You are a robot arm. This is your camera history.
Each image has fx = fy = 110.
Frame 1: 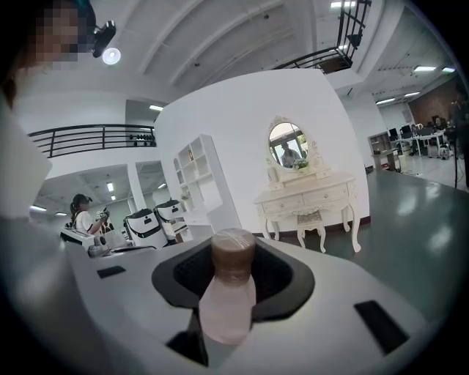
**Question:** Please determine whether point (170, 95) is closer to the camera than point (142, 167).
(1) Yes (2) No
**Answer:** (2)

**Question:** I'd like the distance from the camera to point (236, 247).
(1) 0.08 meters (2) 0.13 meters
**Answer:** (1)

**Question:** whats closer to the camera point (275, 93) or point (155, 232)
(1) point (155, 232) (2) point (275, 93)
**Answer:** (2)

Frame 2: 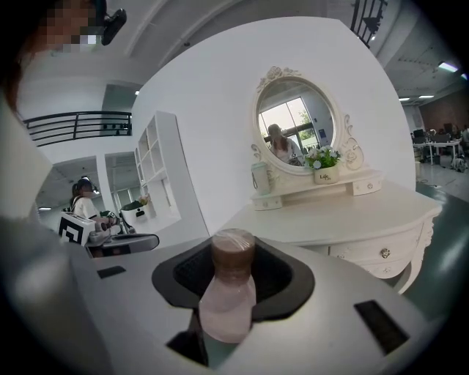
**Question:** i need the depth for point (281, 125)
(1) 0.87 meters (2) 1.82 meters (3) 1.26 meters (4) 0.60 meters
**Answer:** (4)

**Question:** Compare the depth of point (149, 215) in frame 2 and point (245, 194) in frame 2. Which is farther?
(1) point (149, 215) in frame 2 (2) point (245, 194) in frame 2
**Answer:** (1)

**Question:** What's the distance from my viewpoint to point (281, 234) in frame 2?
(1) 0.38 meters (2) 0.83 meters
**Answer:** (1)

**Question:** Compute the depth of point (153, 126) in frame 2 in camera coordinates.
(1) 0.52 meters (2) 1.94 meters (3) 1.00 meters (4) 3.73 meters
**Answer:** (3)

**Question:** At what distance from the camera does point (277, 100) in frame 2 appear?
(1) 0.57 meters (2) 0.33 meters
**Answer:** (1)

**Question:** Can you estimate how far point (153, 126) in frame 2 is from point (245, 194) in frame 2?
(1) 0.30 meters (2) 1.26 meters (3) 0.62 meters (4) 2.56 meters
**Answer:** (2)

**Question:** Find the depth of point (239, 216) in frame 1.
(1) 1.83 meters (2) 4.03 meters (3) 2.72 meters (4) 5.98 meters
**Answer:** (1)

